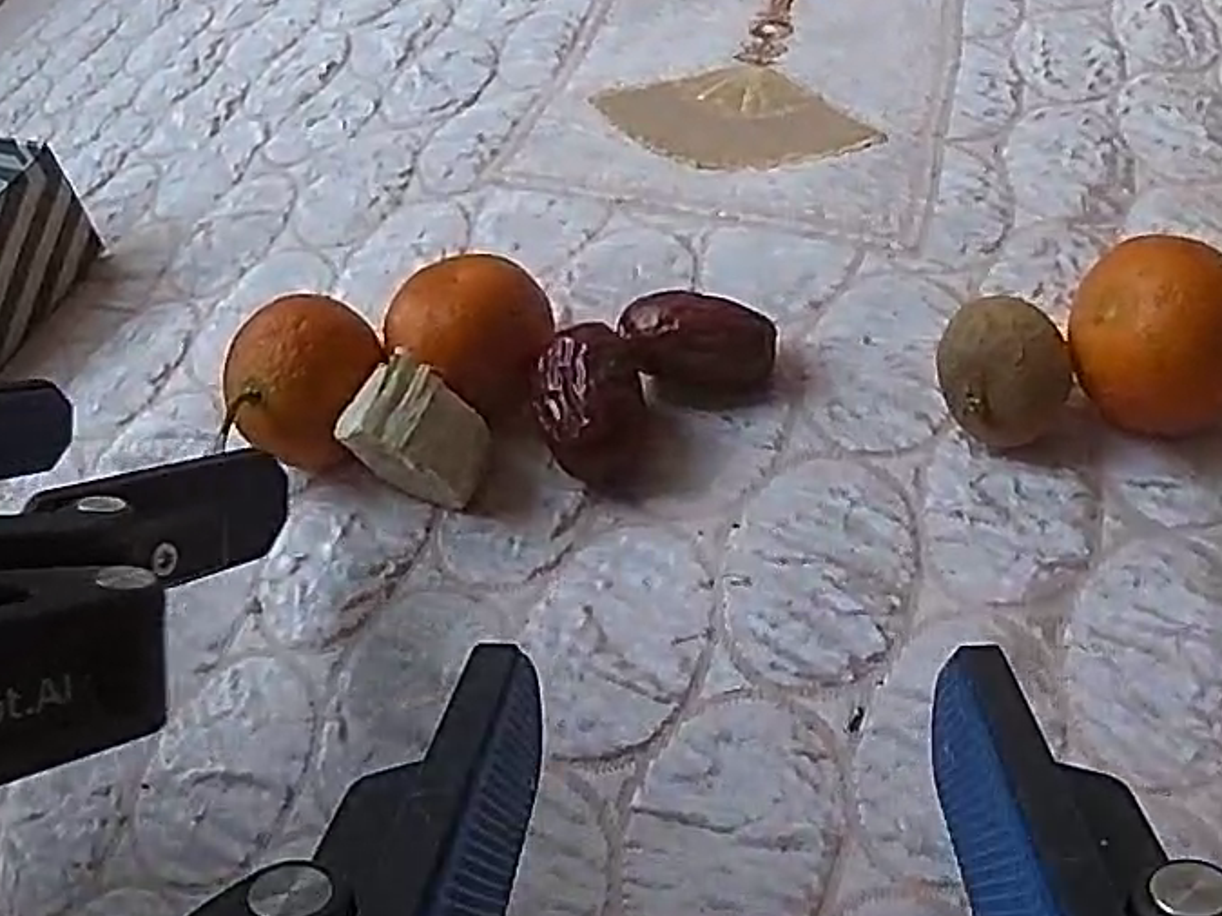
If a printed copy of the photo were rotated by 180 degrees once, where would the white chunk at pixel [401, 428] be, left or right?
Right.
Along the image's horizontal, which way should someone push the kiwi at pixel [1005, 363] to move it toward the white chunk, right or left?
Left.
For the longest reach from an image edge to the kiwi, should the arm enter from the left or right edge?
Left.
